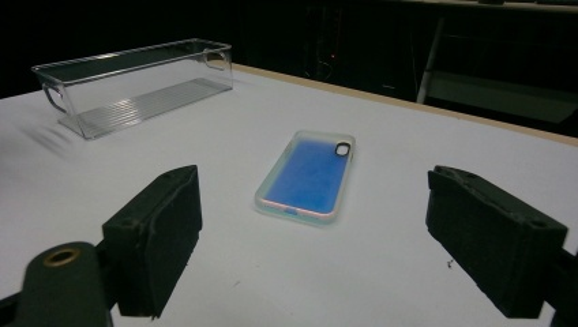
Relative position in the image: is the phone case at (x=300, y=192) right or left of the tray at (x=115, y=89)?
1. left
2. right
2.
Looking at the picture, is the tray at (x=115, y=89) down or up from the phone case at (x=300, y=192)? Just say which.
1. down
2. up
2.
